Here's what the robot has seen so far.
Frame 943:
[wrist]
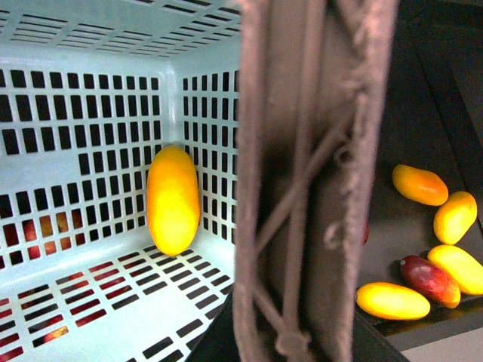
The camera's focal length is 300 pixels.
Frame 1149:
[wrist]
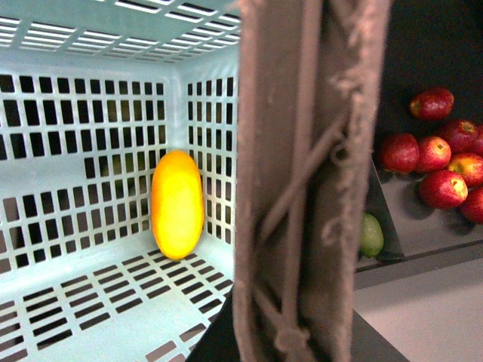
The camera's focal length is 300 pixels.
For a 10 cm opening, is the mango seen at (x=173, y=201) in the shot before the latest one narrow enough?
yes
